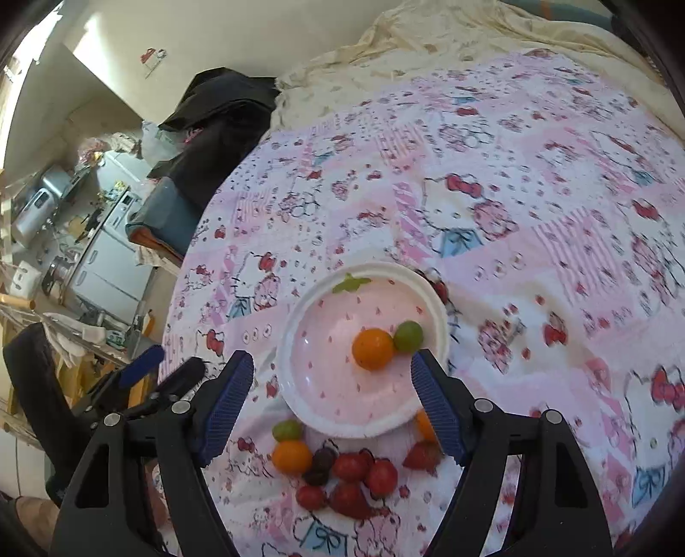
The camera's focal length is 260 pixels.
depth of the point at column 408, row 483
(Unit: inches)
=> 7.1 inches
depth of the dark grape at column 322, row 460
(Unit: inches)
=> 8.8 inches
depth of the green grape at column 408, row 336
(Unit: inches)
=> 9.7 inches
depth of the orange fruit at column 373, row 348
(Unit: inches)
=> 9.7 inches
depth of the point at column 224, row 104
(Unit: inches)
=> 33.7 inches
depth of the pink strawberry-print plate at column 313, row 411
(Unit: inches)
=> 10.1 inches
